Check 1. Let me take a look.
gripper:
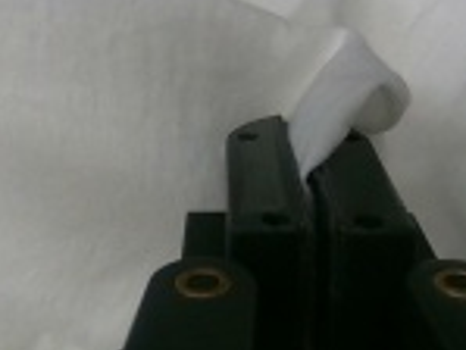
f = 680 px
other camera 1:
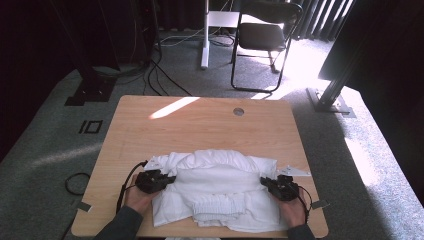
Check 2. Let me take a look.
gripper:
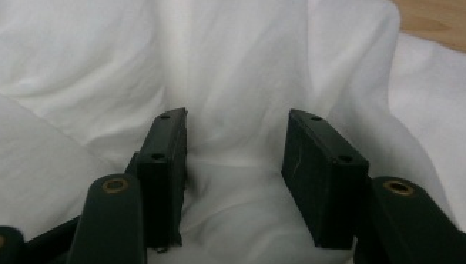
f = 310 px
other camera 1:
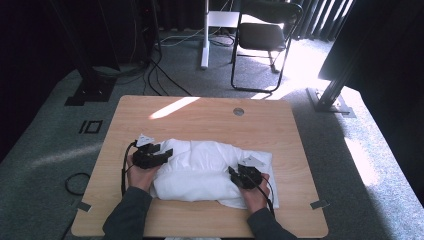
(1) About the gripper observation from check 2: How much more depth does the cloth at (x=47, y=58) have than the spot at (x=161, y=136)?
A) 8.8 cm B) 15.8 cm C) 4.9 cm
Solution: C)
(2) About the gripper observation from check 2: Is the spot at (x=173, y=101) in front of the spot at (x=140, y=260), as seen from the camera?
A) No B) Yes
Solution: A)
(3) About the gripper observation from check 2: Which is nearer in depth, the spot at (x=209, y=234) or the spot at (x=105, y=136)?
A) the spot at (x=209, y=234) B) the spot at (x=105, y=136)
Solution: A)
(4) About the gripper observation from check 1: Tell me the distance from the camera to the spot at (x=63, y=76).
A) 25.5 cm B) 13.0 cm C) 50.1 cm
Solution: B)
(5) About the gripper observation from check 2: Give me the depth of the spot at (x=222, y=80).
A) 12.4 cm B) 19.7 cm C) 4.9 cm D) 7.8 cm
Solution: A)
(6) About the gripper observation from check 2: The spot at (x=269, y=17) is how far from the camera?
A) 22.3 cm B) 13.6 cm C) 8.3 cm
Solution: B)
